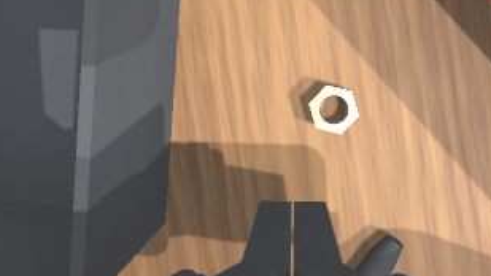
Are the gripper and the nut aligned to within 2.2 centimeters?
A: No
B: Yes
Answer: A: No
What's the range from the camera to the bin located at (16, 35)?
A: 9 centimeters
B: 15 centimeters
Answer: B: 15 centimeters
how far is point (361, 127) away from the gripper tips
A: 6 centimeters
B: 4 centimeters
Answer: B: 4 centimeters
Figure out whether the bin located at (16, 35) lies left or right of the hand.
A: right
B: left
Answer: B: left
